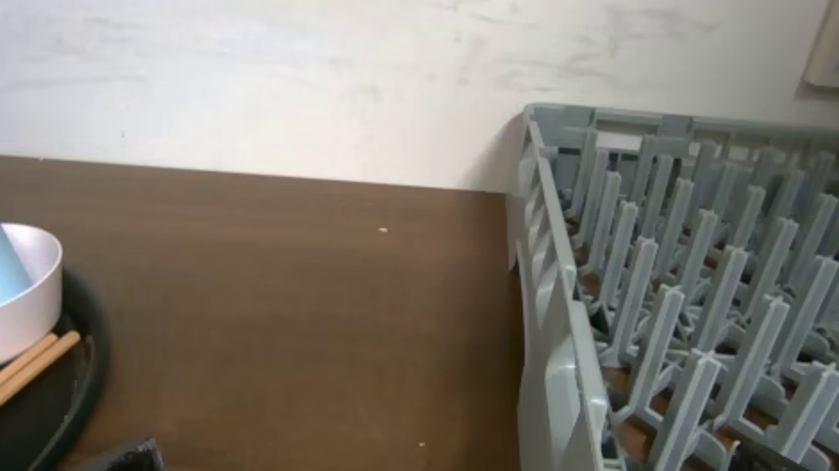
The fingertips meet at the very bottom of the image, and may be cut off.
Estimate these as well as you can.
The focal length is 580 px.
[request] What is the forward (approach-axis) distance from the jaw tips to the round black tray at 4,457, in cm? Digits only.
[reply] 15.0
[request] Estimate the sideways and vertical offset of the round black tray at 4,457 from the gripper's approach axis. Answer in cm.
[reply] left 22.2; down 14.4
